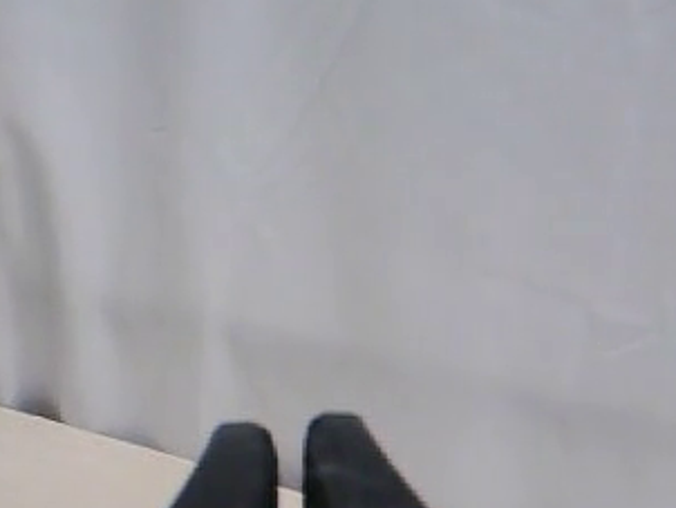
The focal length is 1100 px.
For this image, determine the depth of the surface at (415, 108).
around 0.722 m
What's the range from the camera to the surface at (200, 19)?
around 0.759 m
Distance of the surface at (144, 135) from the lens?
around 0.800 m
